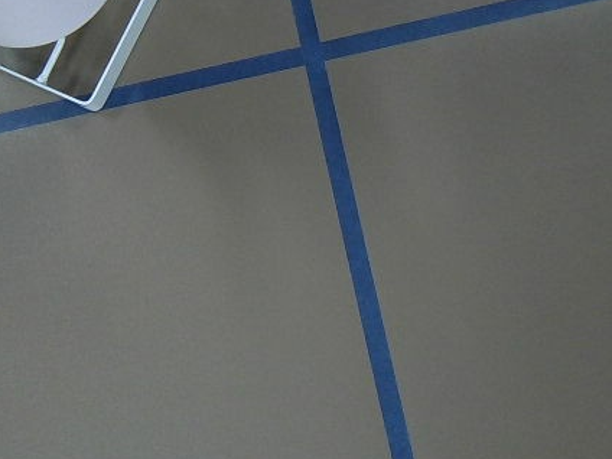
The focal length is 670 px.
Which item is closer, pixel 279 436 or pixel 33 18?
pixel 33 18

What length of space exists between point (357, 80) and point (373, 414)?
163 mm

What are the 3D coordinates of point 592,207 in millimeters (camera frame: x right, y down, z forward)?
(138, -11, 322)

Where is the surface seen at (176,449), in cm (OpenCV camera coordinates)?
(-6.2, 10.5, 32.8)

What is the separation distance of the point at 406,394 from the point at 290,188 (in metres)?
0.11

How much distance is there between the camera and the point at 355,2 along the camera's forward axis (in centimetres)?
33.3

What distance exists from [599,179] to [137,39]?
240mm

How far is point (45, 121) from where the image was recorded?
0.34 metres

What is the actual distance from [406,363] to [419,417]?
2.6 centimetres

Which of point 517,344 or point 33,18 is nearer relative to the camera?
point 33,18

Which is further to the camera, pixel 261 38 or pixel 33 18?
pixel 261 38

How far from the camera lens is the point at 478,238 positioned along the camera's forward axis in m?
0.33

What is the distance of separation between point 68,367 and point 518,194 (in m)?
0.23

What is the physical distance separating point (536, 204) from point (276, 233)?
127 millimetres

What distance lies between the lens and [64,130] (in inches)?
13.32

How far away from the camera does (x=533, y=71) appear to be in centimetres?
32.7

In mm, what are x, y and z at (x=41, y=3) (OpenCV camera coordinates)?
(-91, -77, 227)

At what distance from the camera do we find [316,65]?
1.091ft

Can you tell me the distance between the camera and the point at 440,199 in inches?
12.85

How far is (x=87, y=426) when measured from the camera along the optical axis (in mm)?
331

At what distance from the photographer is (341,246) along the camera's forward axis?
12.92 inches
